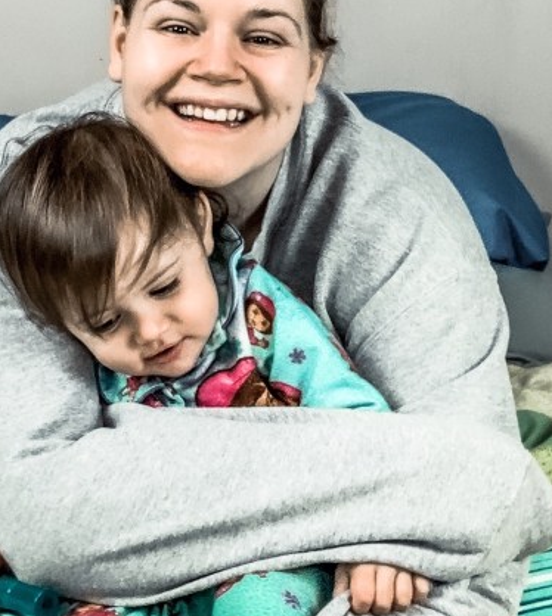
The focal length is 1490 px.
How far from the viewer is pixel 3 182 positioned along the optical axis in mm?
1317

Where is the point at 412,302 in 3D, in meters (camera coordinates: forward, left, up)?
(1.46, -0.13, 0.00)

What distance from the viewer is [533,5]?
2.79 m

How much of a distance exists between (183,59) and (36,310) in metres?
0.28

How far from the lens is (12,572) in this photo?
4.31 ft

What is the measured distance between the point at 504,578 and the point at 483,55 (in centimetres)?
171

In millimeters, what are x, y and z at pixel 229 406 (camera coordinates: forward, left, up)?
(1341, 42, -89)

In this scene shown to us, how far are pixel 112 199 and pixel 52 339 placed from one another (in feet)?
0.51

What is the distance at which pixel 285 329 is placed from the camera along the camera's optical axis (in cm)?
137

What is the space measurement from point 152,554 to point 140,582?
0.03 m

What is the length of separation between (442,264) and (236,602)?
451mm

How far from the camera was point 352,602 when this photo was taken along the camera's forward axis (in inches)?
45.7

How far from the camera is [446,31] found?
2.78 metres

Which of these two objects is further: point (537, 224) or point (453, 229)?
point (537, 224)

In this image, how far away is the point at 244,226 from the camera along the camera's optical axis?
1564mm

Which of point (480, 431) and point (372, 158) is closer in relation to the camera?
point (480, 431)

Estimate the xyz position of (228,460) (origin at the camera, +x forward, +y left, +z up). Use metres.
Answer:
(1.21, 0.04, -0.12)

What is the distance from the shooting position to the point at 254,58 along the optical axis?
1.41 metres

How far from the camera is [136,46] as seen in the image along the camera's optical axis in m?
1.44

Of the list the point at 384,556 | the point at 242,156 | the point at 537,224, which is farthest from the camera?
the point at 537,224

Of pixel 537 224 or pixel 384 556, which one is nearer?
pixel 384 556

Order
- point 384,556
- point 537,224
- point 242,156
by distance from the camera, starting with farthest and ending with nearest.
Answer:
point 537,224
point 242,156
point 384,556

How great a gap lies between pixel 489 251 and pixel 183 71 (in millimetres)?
1103
